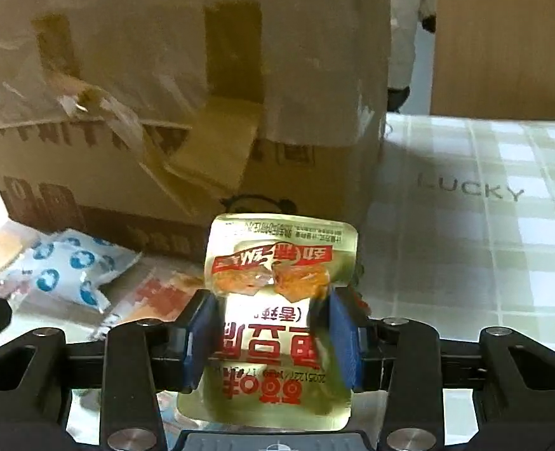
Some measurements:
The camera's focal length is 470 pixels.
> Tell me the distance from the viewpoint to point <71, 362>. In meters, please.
Around 0.086 m.
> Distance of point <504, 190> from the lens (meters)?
Around 0.368 m.
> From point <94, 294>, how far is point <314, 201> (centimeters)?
Around 14.8 cm.
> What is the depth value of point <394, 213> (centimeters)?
Around 35.7 cm.
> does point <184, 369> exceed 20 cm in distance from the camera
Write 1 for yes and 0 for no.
0
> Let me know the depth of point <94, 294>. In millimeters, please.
Around 281 mm.
